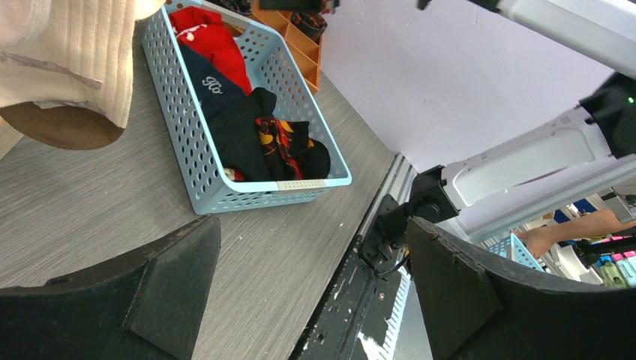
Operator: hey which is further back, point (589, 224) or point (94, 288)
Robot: Point (589, 224)
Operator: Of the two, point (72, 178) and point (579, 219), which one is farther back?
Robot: Point (579, 219)
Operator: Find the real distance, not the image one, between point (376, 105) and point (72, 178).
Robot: 66.0cm
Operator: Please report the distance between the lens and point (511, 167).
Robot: 43.4cm
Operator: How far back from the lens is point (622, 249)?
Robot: 116.2cm
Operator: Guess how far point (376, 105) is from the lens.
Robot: 80.7cm
